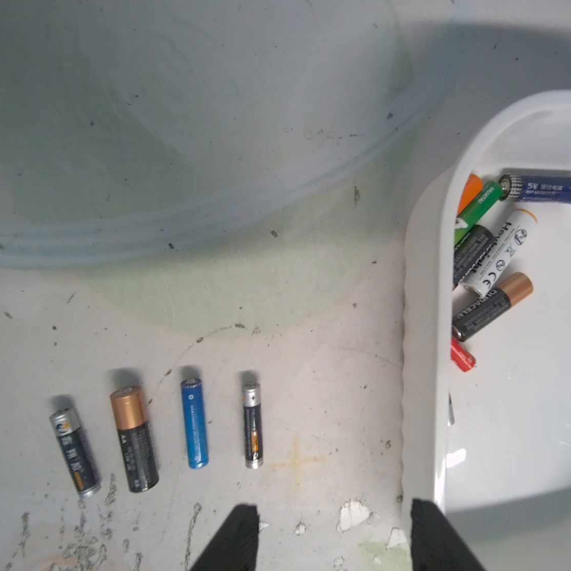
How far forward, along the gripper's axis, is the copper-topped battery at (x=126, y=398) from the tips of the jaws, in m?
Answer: 0.067 metres.
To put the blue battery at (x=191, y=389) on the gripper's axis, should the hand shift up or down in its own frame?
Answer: Down.
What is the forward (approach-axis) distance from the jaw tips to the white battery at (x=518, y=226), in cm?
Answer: 12.4 centimetres.
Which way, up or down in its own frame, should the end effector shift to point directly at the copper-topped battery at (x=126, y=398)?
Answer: Down.
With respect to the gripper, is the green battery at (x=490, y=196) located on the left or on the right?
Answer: Right.
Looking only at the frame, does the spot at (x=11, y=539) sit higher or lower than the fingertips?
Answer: Lower.
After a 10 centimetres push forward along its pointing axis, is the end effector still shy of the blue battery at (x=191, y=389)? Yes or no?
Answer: No.
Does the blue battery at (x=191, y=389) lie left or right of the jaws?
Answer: Left.
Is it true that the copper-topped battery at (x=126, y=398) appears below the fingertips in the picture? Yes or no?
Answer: No.
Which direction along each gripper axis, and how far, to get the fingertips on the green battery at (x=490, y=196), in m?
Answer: Right 0.082 metres / up 0.053 metres / forward 0.125 metres.
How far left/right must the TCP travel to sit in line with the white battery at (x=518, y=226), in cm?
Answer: Right 9.9 centimetres.
